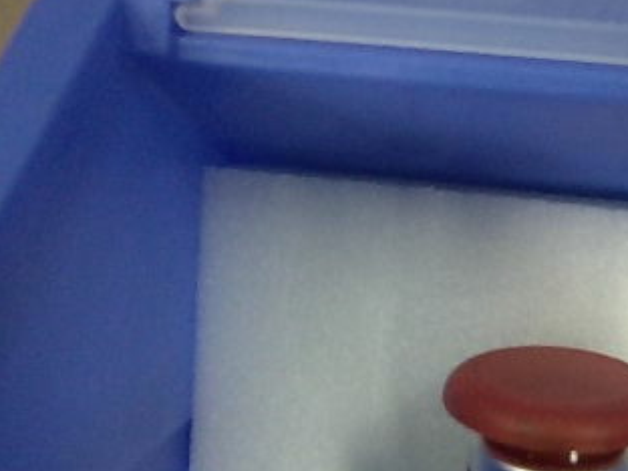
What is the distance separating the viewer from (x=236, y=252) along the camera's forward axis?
7.86 inches

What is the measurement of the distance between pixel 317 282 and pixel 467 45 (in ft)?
0.23

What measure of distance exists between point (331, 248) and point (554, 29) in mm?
72

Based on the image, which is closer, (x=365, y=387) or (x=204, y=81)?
(x=204, y=81)

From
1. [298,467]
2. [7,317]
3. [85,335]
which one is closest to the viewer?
[7,317]

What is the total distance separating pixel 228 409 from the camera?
20.6cm

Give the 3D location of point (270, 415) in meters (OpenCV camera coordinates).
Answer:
(-0.009, 0.039, 0.204)

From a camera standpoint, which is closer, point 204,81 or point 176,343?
point 204,81

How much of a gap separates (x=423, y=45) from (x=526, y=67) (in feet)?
0.05

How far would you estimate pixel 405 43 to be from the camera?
0.14 meters

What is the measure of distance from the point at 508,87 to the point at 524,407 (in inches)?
2.16

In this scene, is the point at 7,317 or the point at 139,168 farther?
the point at 139,168

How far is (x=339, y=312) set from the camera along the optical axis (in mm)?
197

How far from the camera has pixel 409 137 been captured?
169mm

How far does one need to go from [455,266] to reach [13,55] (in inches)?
3.58

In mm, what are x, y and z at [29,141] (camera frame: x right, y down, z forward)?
(-39, -13, 136)

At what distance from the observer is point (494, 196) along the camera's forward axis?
186 millimetres

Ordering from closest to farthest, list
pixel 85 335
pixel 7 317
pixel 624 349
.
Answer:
1. pixel 7 317
2. pixel 85 335
3. pixel 624 349

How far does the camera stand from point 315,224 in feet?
0.64

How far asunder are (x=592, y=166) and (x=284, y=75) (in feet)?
0.19

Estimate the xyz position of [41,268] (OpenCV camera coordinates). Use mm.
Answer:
(-39, 5, 141)

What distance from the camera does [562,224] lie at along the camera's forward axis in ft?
0.60

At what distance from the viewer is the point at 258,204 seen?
7.77 inches
